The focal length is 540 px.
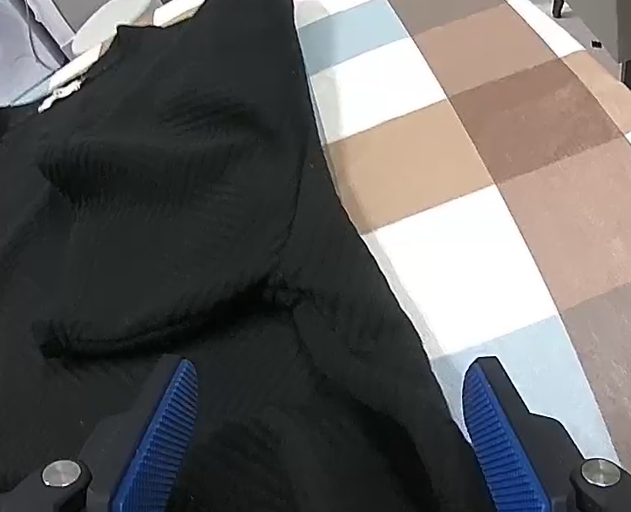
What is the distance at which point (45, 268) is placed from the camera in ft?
0.973

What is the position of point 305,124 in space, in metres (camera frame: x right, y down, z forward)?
(-0.005, -0.067, 0.270)

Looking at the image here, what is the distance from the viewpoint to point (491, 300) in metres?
0.196

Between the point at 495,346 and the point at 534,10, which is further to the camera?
the point at 534,10

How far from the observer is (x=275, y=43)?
316mm

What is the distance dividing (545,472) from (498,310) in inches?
4.85

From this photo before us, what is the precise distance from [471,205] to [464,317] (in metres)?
0.053

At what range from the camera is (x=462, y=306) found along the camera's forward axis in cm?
19.9

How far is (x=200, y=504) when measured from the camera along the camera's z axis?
0.163 m

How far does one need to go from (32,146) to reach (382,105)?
0.989ft

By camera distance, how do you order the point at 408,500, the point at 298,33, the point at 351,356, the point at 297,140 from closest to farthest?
the point at 408,500
the point at 351,356
the point at 297,140
the point at 298,33

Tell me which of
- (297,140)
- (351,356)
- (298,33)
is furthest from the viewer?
(298,33)

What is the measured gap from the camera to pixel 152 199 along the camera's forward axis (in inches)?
11.03

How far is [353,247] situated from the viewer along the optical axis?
21.3cm

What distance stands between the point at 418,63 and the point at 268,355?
7.41 inches

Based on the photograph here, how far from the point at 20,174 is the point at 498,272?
36.3 cm

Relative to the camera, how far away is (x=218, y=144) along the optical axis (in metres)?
0.281

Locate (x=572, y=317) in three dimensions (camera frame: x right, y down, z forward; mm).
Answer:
(94, 23, 179)

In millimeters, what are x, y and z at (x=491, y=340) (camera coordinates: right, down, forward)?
(64, 31, 188)

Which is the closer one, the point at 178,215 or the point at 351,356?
the point at 351,356

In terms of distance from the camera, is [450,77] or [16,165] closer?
[450,77]

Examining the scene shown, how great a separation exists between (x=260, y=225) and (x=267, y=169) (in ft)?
0.119

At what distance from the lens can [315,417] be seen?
175 millimetres
